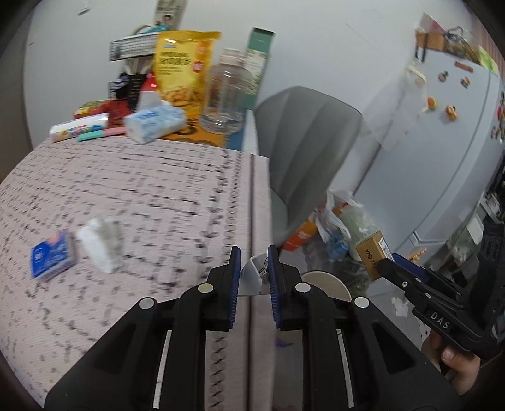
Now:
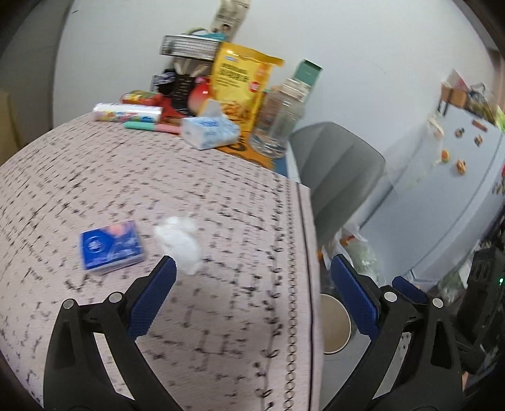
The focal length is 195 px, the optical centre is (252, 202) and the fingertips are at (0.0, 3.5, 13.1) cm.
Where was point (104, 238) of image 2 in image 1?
[45, 248]
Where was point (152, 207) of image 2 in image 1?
[88, 212]
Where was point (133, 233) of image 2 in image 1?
[63, 239]
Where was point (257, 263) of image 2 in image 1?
[182, 254]
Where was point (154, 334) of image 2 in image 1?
[81, 332]
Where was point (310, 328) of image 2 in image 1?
[247, 328]
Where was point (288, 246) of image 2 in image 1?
[225, 229]
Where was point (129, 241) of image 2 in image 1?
[59, 248]
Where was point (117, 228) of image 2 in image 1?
[54, 237]
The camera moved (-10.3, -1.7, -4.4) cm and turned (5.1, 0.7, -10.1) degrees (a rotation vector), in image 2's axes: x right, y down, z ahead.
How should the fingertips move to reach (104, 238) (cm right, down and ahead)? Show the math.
Same point in image 1: (45, 248)
Lens distortion: too large to triangulate
Depth by eye ≈ 16.5 cm
Right of the camera ≈ -16.1 cm
Down from the camera ≈ 3.9 cm
From the fingertips = (right, down, depth) - fingertips = (-16.1, 3.9, 16.5) - (0.0, 3.5, 13.1) = (-16.1, 0.4, 3.4) cm
Would closing now pinch that exact spot? no
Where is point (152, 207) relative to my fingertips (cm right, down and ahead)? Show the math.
Same point in image 1: (88, 212)
Lens distortion: too large to triangulate
Depth by eye ≈ 25.2 cm
Right of the camera ≈ -14.2 cm
Down from the camera ≈ 0.7 cm
From the fingertips = (right, down, depth) - fingertips = (-14.2, 0.7, 25.2) - (0.0, 3.5, 13.1) = (-14.2, -2.8, 12.1) cm
Would closing now pinch that exact spot? no
